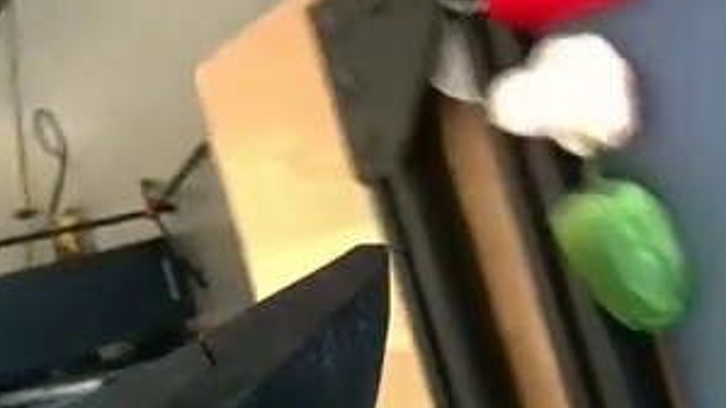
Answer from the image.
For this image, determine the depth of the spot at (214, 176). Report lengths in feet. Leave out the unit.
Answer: 6.4
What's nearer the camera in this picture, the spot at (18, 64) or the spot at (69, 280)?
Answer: spot at (69, 280)
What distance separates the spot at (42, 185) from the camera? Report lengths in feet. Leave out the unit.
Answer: 9.2
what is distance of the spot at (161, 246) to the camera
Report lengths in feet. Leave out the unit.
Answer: 7.2
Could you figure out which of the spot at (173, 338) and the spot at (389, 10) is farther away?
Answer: spot at (173, 338)
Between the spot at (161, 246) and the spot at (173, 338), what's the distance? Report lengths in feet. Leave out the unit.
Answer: 0.8
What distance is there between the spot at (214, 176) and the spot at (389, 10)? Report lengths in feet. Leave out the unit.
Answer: 5.8
